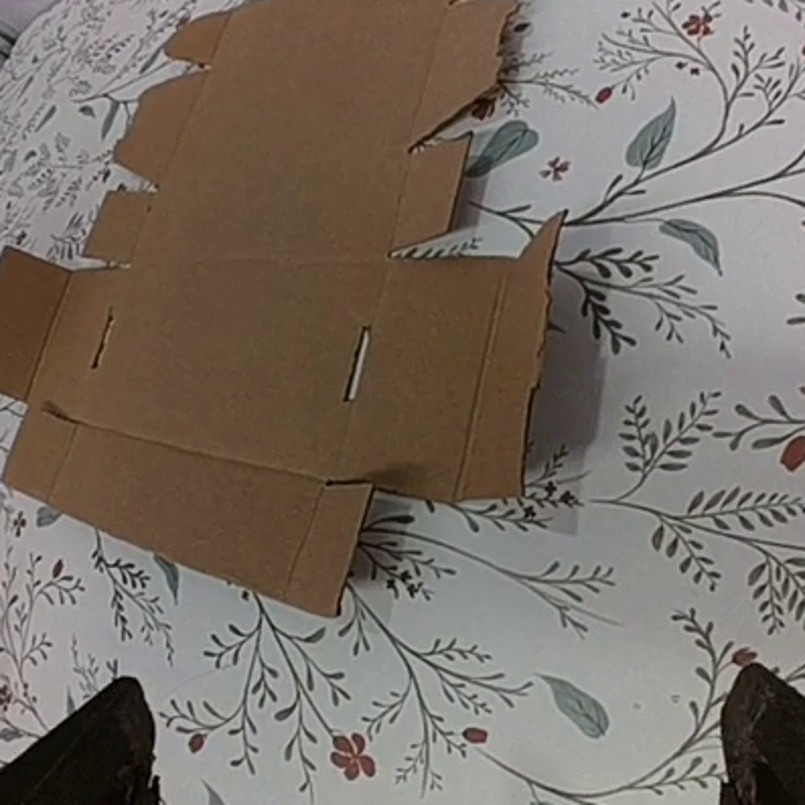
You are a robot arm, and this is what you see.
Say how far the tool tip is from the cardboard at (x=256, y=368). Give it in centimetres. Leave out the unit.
21.6

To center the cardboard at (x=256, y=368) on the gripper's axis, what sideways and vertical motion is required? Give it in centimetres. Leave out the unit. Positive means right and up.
(-7.4, -3.6)

